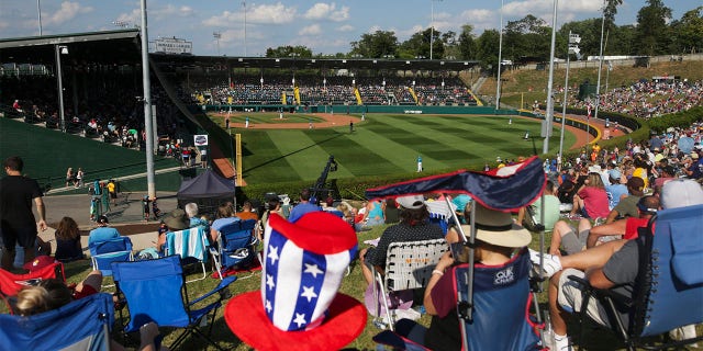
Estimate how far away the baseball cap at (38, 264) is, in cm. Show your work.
Endpoints: (23, 269), (54, 257)
Actual size ≈ 35.5 cm
Size in the image = √((54 - 23)² + (269 - 257)²) = 33 px
Focal length ≈ 510 px
Depth = focal length · actual size / size in the image = 510 · 35.5 / 33 = 548.6 cm
